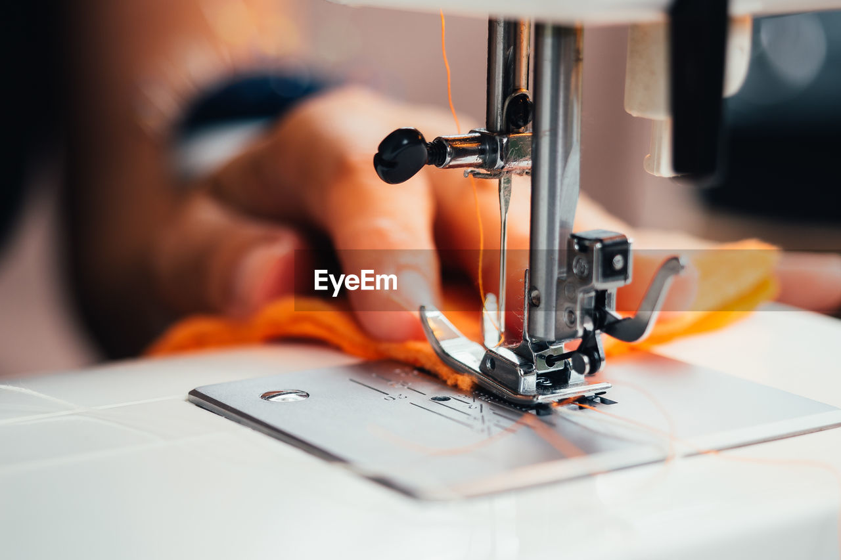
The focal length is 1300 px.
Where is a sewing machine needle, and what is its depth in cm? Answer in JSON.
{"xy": [503, 251], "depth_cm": 19.7}
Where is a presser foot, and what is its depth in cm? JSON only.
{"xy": [502, 367], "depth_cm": 19.0}
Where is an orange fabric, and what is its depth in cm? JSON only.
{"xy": [341, 329], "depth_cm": 22.7}
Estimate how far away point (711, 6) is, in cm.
17.0
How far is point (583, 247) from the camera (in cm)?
18.1
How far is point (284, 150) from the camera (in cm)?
26.1
